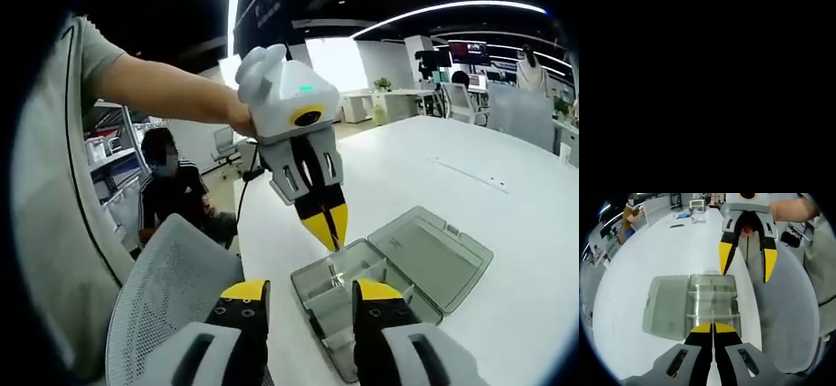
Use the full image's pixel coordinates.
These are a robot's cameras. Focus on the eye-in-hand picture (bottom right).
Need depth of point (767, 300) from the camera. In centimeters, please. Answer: 23.3 cm
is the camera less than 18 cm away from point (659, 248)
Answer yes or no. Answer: no
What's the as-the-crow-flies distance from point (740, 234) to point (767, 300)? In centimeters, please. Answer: 21.7 cm
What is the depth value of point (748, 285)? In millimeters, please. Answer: 266 mm
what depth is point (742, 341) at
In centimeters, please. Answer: 18.1 cm
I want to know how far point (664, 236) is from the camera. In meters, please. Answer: 0.417 m
